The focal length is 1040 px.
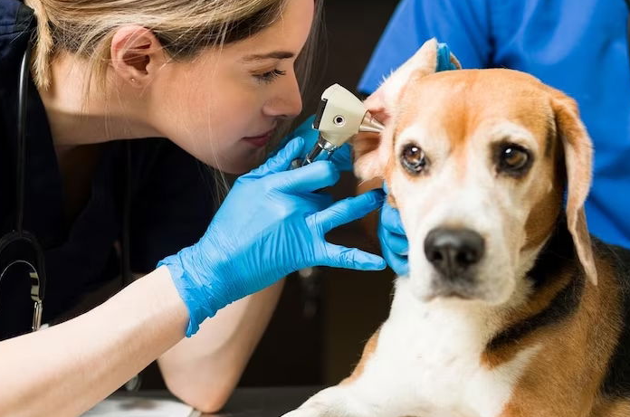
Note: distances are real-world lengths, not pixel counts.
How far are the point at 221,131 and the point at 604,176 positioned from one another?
2.62 ft

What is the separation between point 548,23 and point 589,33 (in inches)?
3.1

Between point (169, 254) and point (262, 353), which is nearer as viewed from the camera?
point (169, 254)

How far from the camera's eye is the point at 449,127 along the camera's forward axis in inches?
48.6

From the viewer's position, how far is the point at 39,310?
1311mm

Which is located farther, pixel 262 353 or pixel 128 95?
pixel 262 353

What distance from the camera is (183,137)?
1427mm

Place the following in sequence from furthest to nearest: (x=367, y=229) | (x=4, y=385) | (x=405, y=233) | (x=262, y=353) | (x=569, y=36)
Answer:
(x=262, y=353) → (x=569, y=36) → (x=367, y=229) → (x=405, y=233) → (x=4, y=385)

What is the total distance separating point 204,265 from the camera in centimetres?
121

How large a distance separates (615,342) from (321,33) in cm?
69

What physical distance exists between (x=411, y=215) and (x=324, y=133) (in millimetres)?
178

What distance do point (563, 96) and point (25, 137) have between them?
2.32 feet

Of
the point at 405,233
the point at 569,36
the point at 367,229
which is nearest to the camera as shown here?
the point at 405,233

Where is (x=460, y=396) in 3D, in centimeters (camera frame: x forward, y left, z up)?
(126, -18, -23)

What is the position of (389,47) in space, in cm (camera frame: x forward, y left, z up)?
(194, -14, 30)

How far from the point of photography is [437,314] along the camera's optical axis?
1299 mm

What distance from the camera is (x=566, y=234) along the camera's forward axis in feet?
4.43

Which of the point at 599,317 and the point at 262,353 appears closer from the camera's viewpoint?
the point at 599,317

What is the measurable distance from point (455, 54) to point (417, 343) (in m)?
0.75

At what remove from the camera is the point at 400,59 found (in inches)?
74.5

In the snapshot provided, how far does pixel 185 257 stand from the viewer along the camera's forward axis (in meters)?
1.22

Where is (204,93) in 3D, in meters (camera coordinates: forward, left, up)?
(1.37, 0.15, 0.15)

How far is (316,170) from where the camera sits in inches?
51.3
